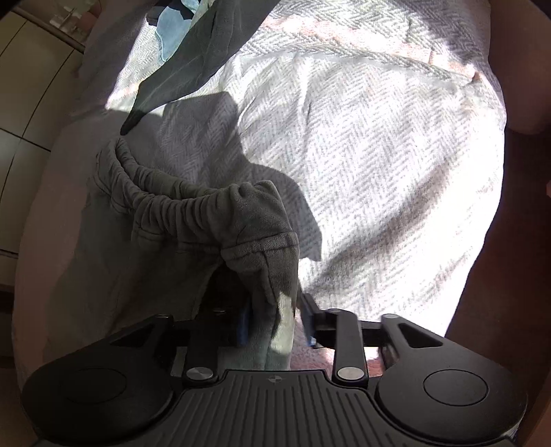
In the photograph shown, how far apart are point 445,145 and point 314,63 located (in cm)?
13.6

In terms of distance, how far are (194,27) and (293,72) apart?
0.765 ft

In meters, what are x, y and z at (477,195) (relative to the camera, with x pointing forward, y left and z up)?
(0.140, -0.144, 0.031)

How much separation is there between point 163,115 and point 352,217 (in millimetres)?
318

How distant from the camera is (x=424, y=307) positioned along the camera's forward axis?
14.7 centimetres

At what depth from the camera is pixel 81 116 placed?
66.8 cm

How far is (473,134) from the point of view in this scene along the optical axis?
0.459 ft

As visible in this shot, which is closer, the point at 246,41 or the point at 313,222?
the point at 313,222

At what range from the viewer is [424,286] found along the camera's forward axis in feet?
0.48

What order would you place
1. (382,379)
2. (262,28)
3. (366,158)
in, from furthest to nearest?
(262,28) > (366,158) > (382,379)

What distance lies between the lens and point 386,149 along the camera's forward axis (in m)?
0.16

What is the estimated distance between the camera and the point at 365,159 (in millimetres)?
165

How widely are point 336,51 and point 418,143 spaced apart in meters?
0.13

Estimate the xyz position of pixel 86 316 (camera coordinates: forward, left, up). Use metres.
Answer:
(0.305, 0.296, -0.122)

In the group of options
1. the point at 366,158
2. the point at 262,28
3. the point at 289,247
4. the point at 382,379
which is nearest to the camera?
the point at 382,379

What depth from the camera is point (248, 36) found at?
216mm

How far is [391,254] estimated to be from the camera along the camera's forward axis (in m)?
0.15

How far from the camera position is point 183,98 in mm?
294

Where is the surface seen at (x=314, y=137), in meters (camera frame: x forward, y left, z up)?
(0.178, -0.028, 0.075)

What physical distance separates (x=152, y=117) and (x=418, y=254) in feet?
1.33

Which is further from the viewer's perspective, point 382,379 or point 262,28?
point 262,28

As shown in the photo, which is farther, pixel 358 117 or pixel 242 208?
pixel 358 117

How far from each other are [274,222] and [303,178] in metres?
0.07
